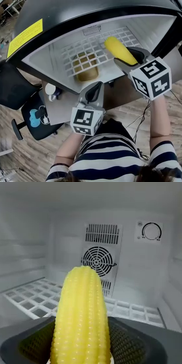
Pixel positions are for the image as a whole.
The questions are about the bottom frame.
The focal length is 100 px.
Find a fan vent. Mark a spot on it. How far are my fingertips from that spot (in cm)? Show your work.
Where the fingertips would meet: at (76, 313), depth ≈ 10.7 cm
Fan vent: at (98, 258), depth ≈ 26.0 cm
Forward = object depth - fingertip depth = 26.0 - 10.7 = 15.3 cm
Right of the fingertips ≈ 4.8 cm
Down from the fingertips ≈ -7.6 cm
Total distance = sqrt(forward^2 + right^2 + down^2) = sqrt(15.3^2 + 4.8^2 + (-7.6)^2) = 17.7 cm
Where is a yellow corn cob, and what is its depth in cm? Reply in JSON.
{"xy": [80, 347], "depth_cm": 6.2}
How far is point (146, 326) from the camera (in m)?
0.062
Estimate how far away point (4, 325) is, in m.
0.209
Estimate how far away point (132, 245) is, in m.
0.224
